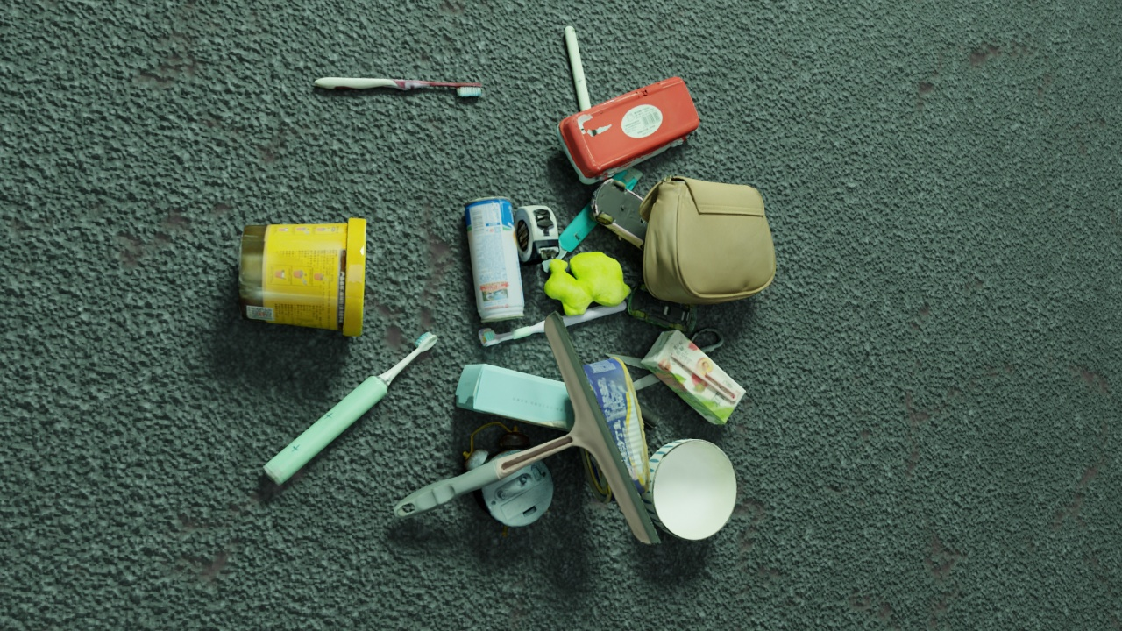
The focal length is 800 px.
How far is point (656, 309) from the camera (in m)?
0.97
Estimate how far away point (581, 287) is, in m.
0.93
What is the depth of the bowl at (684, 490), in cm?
95.7
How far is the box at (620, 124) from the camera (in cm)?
97.7
